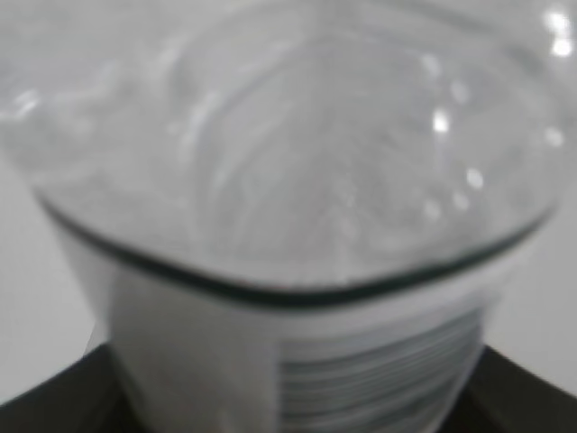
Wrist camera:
Prompt: Need depth of pixel <510, 416> from the camera.
(A) 19.4 cm
(B) 10.9 cm
(C) 3.5 cm
(D) 6.1 cm
Response: (D)

Prompt: Estimate depth: pixel <493, 399>.
(A) 1.5 cm
(B) 6.6 cm
(C) 4.0 cm
(D) 2.4 cm
Response: (B)

Prompt: Pixel <457, 420> — depth?
(A) 3.6 cm
(B) 7.0 cm
Response: (B)

Prompt: quick q: pixel <23, 361> farther from cam than pixel <98, 356>?
(A) Yes
(B) No
Response: (A)

Prompt: Find the depth of pixel <40, 312>.
(A) 19.7 cm
(B) 39.6 cm
Response: (B)

Prompt: What's the camera depth reading for pixel <509, 371>?
(A) 4.2 cm
(B) 7.4 cm
Response: (B)

Prompt: Now find how far pixel <457, 420> is from pixel <510, 416>.
Response: 1.0 cm.

